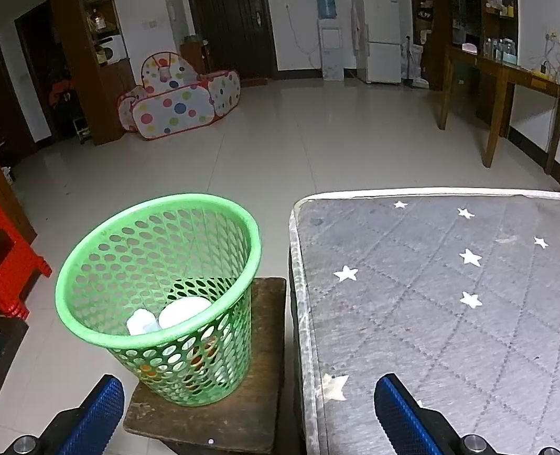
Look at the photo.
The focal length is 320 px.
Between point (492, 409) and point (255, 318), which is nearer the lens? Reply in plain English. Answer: Of point (255, 318) and point (492, 409), nearest the camera position is point (492, 409).
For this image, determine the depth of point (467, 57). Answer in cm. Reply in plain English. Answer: In this image, the depth of point (467, 57) is roughly 191.4 centimetres.
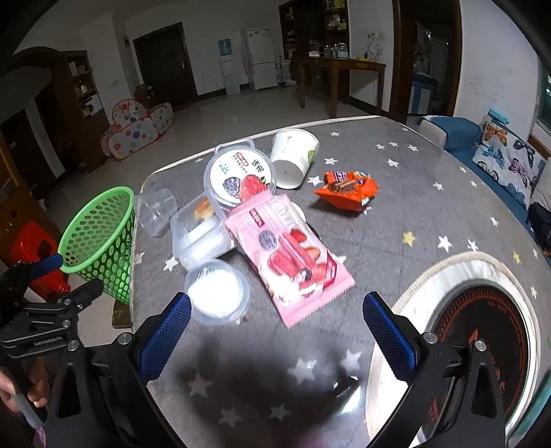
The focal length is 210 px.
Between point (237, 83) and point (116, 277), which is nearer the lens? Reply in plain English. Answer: Of point (116, 277) and point (237, 83), nearest the camera position is point (116, 277).
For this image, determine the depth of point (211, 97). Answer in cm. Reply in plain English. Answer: In this image, the depth of point (211, 97) is roughly 381.0 centimetres.
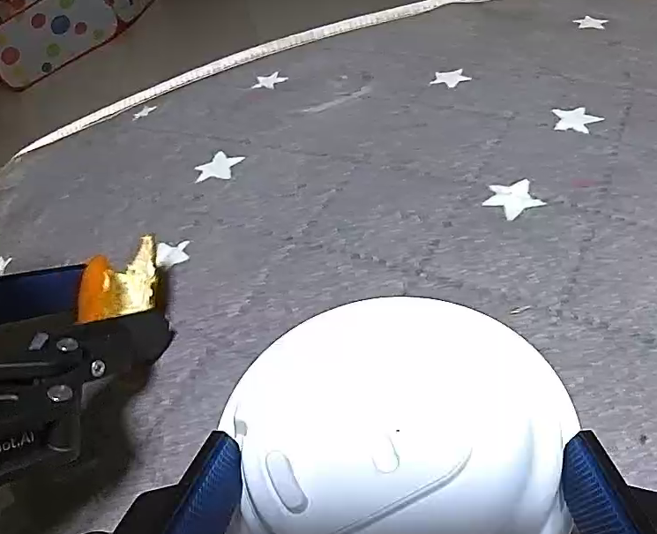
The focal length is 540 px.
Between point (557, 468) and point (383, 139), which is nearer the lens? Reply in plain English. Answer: Of point (383, 139) and point (557, 468), nearest the camera position is point (557, 468).
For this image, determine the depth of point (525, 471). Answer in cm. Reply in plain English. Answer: In this image, the depth of point (525, 471) is roughly 10.6 centimetres.
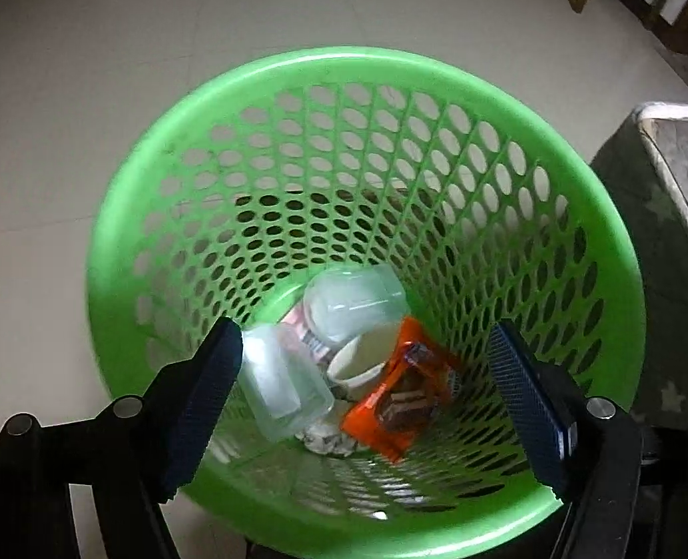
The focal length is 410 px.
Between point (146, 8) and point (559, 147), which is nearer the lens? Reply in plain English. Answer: Of point (559, 147) and point (146, 8), nearest the camera position is point (559, 147).
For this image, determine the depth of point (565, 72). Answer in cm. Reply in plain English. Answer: In this image, the depth of point (565, 72) is roughly 134.2 centimetres.
